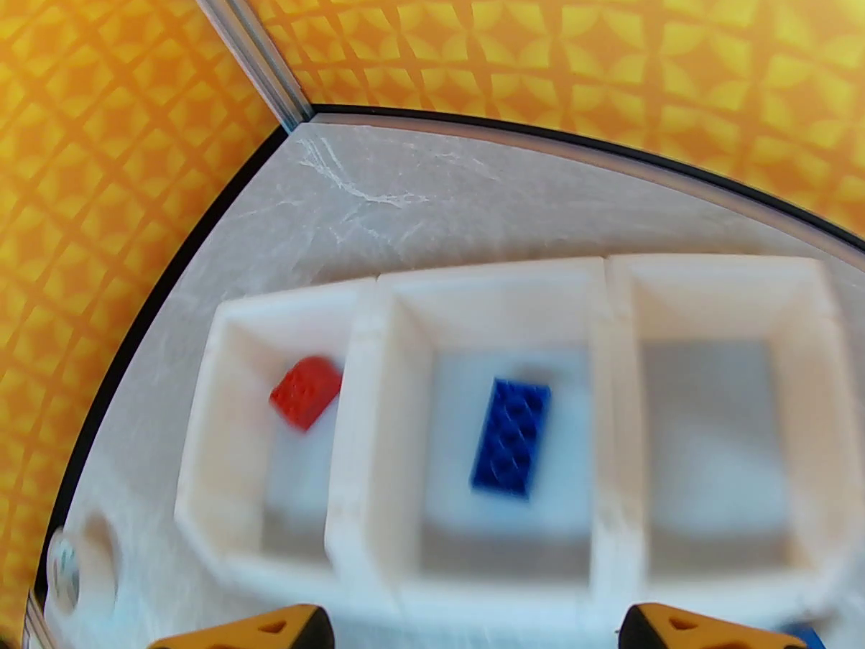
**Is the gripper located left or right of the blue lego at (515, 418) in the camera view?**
Left.

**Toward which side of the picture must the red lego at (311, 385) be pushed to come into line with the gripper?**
Right.

